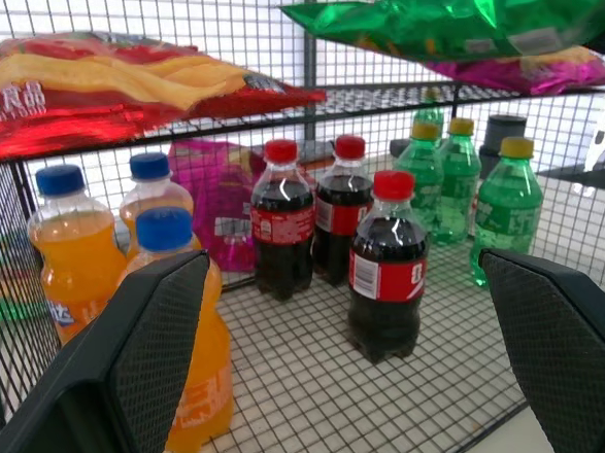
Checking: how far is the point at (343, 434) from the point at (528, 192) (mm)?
roughly 278 mm
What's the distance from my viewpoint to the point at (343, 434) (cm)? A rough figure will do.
roughly 27 cm
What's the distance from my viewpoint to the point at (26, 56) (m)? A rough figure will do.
roughly 0.15 m
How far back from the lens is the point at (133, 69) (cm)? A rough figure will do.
roughly 18 cm
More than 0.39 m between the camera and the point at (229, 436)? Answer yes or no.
no
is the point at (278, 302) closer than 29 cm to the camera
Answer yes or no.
no
